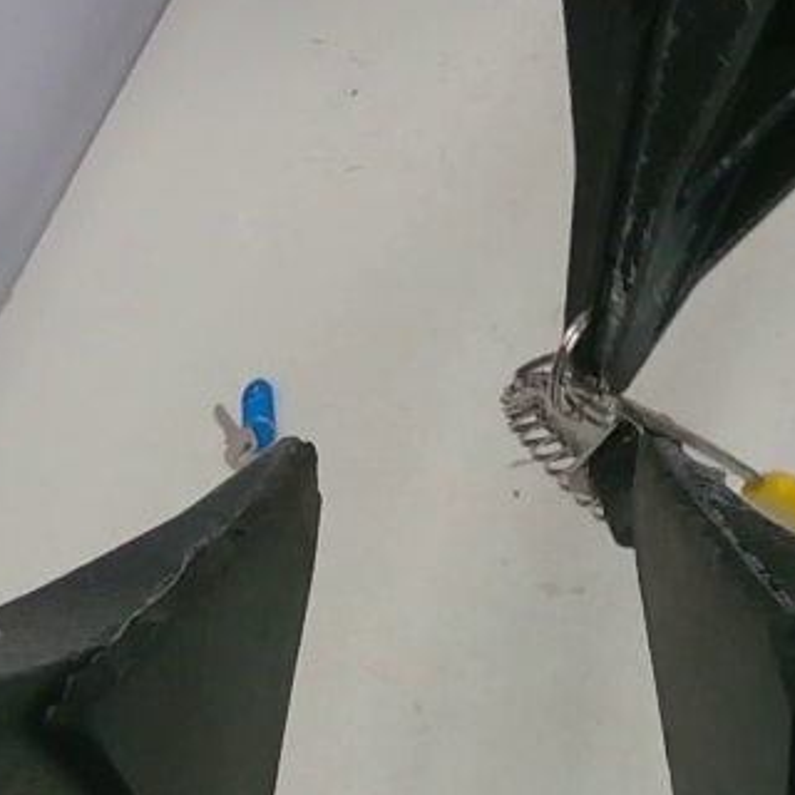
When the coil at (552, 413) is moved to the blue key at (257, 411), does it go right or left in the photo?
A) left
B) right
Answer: A)
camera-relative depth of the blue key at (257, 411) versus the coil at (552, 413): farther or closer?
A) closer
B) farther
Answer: B)
